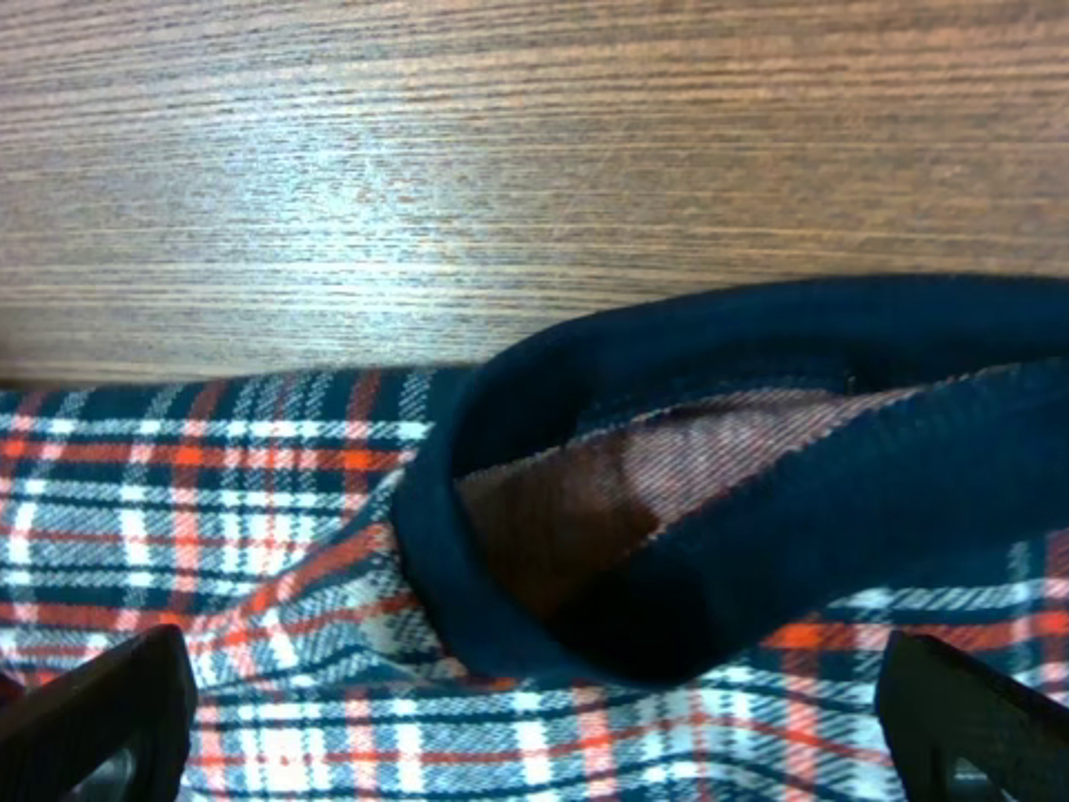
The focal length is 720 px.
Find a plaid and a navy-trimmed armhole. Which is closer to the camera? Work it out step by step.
Plaid: at (81, 515), depth ≈ 18.3 cm
Navy-trimmed armhole: at (1016, 453), depth ≈ 10.9 cm
Compare the depths: 10.9 < 18.3
Closer to the camera: navy-trimmed armhole
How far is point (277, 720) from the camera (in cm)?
16.9
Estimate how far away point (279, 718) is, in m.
0.169
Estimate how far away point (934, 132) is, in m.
0.122
